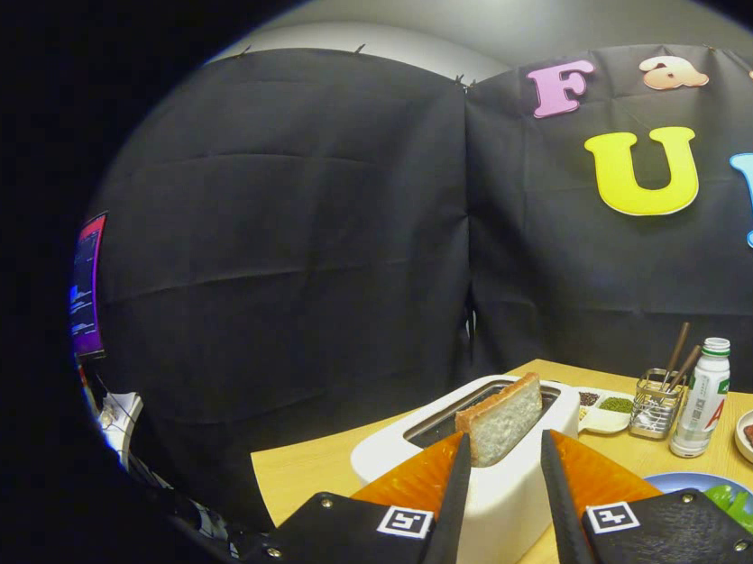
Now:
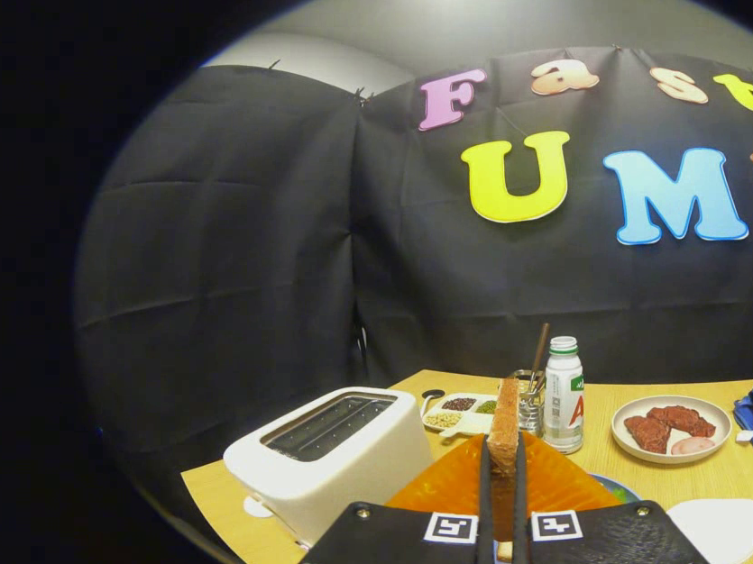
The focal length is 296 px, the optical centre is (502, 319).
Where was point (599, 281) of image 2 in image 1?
[727, 283]
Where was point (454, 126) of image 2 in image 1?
[571, 115]
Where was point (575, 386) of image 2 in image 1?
[721, 389]
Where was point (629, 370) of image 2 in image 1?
[743, 378]
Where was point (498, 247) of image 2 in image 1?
[626, 240]
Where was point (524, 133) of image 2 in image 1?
[647, 127]
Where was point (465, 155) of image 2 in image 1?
[589, 144]
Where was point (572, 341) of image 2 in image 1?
[725, 343]
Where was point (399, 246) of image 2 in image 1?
[524, 232]
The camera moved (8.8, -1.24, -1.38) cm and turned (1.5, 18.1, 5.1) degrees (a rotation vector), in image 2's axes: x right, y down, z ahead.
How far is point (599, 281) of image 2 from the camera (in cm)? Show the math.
Same point in image 1: (727, 283)
Lens distortion: too large to triangulate
Depth by eye ≈ 70.8 cm
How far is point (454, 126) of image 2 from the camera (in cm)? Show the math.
Same point in image 1: (571, 115)
Lens distortion: too large to triangulate
Depth by eye ≈ 76.8 cm
